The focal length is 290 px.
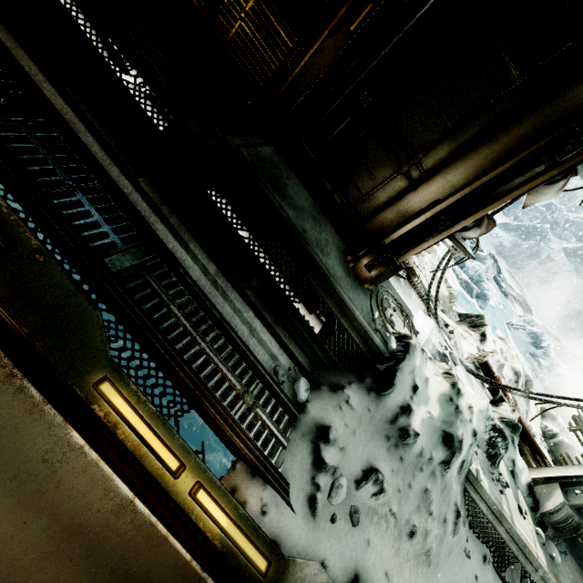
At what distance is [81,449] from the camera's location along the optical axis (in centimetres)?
135

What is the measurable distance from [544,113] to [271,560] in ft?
12.1

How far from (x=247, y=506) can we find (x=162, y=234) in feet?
6.28

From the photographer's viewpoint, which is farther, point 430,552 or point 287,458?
point 430,552

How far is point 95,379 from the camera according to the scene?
147 cm

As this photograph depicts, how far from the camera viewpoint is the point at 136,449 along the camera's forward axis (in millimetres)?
1459

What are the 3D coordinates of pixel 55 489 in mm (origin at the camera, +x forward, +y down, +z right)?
(1239, 842, -1005)

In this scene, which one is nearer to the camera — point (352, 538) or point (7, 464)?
point (7, 464)

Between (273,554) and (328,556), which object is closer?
(273,554)

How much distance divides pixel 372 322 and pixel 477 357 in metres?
3.61

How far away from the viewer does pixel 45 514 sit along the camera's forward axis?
1189 mm

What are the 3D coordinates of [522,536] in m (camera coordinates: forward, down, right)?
(3.10, 2.60, 2.46)

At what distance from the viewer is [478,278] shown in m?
14.0

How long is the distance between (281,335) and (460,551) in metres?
2.71

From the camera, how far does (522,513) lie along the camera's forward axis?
3301mm

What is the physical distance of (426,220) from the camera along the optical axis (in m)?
2.91

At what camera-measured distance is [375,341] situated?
9.23 feet

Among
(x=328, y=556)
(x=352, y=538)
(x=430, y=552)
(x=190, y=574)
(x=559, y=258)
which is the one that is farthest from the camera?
(x=559, y=258)

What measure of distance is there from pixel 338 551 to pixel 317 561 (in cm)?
21

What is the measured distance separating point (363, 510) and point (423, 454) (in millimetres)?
782

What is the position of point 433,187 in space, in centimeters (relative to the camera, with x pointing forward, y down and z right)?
(284, -102, 138)

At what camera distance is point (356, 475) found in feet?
7.33

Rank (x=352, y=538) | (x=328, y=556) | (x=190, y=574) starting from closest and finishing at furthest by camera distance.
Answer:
1. (x=190, y=574)
2. (x=328, y=556)
3. (x=352, y=538)
